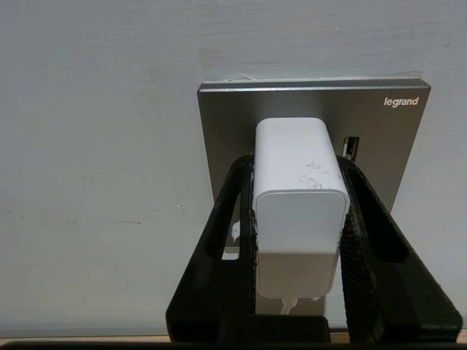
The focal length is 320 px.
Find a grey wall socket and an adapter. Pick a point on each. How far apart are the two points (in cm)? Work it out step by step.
Grey wall socket: pixel (392, 131), depth ≈ 13.7 cm
Adapter: pixel (297, 204), depth ≈ 9.8 cm
Difference across the image ≈ 5.4 cm
Depth difference = 13.7 - 9.8 = 3.9 cm
Straight-line distance = sqrt(difference across the image^2 + depth difference^2) = sqrt(5.4^2 + 3.9^2) = 6.7 cm
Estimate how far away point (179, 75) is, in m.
0.13
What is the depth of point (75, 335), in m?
0.25
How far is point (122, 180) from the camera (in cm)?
16.3
